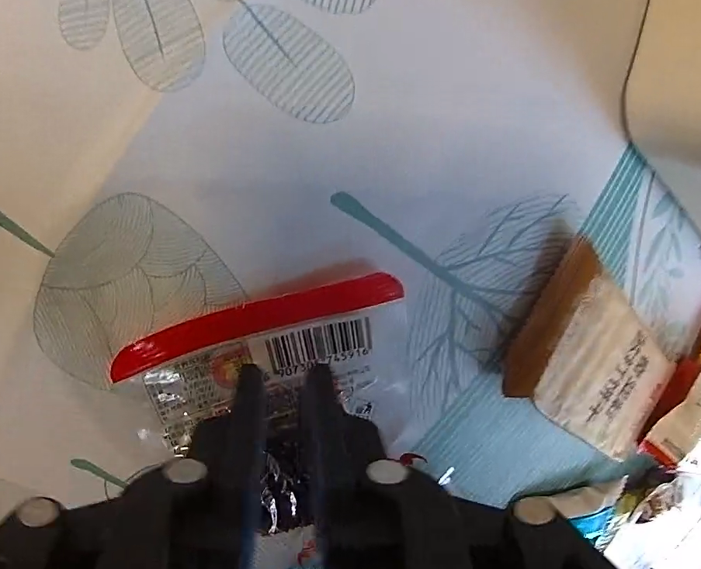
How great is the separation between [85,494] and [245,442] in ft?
0.52

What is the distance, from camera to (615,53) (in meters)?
0.20

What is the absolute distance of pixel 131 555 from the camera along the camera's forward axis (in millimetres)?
55

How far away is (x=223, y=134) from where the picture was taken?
15.6 centimetres

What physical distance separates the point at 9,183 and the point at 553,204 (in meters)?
0.23

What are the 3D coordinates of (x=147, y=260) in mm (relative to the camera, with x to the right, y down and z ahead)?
(-73, -8, 162)

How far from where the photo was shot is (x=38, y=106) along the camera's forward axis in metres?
0.13

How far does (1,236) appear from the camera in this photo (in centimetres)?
14.1

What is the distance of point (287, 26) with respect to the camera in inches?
5.92

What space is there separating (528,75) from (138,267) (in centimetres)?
18.0

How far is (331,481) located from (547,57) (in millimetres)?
196

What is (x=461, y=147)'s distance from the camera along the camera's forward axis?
7.33 inches

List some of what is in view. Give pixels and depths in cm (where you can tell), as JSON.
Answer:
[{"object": "silver foil snack packet", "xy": [256, 324]}, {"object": "leaf-print tablecloth", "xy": [202, 107], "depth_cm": 15.1}]

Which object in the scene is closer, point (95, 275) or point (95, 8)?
point (95, 8)

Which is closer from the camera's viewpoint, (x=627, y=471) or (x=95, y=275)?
(x=95, y=275)

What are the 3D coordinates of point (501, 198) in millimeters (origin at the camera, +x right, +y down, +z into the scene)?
(67, -37, 200)

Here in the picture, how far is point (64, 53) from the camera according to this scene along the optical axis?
12.8cm

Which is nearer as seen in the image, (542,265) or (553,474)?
(542,265)
